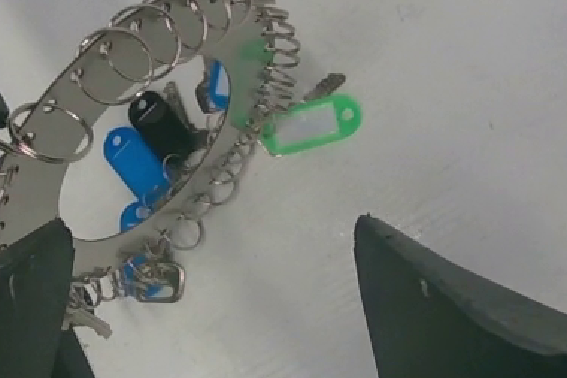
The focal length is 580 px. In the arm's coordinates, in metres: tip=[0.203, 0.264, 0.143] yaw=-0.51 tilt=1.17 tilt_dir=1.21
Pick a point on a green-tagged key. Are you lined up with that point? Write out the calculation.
Green-tagged key: pixel (321, 121)
Where the gripper would land if it went straight down: (310, 272)
Offset right in the picture: about 0.009 m
Offset up in the picture: about 0.070 m
Picture right, in the arm's axes = (cos(yaw), sin(yaw)) = (cos(-0.51), sin(-0.51)) = (0.873, -0.488)
Picture up, in the arm's axes = (-sin(yaw), cos(yaw)) = (0.488, 0.873)
Move = offset right * picture right + offset up * picture up = 0.009 * (0.873, -0.488) + 0.070 * (0.488, 0.873) = (0.042, 0.057) m
Goal = tip + move = (0.203, 0.264) + (0.042, 0.057) = (0.245, 0.321) m
Distance to move = sqrt(0.042^2 + 0.057^2) = 0.071 m
Lined up (within 0.02 m)? 0.071 >= 0.02, so no
